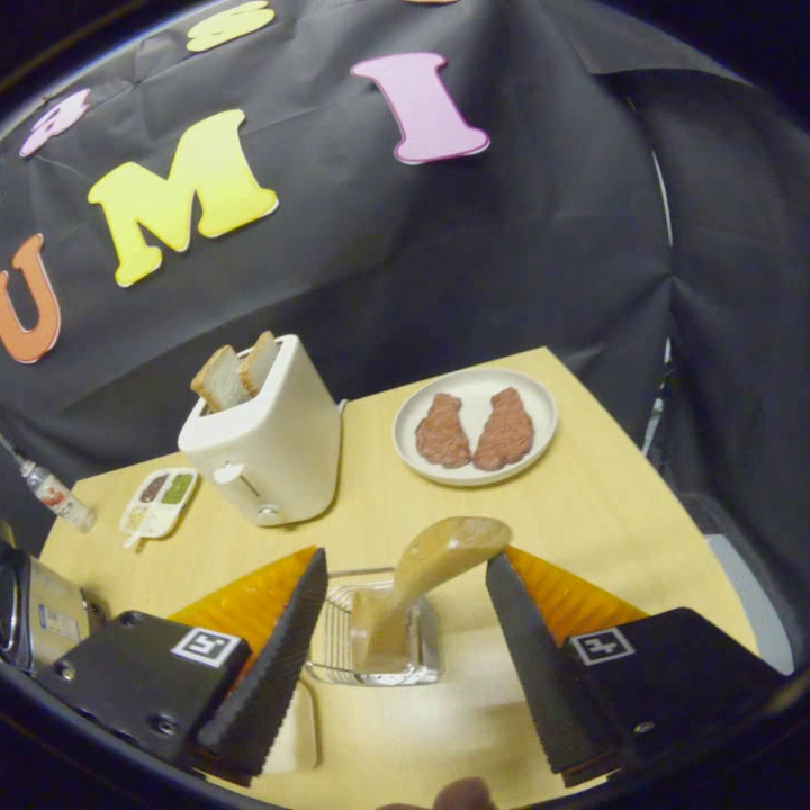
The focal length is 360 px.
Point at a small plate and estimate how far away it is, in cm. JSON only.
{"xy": [474, 384], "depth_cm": 49.4}
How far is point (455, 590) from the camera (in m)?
0.28
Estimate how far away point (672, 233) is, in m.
0.51
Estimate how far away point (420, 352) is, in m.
0.68
